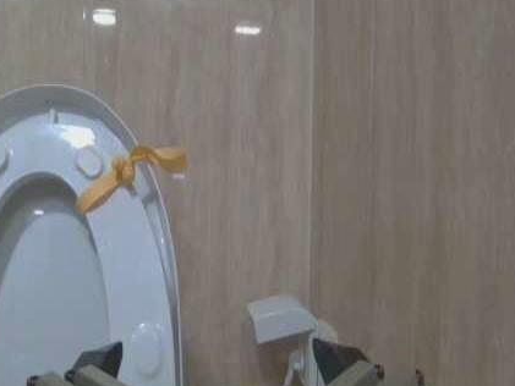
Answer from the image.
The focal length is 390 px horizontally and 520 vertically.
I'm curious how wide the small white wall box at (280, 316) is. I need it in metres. 0.107 metres
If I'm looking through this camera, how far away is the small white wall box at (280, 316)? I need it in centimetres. 72.2 centimetres
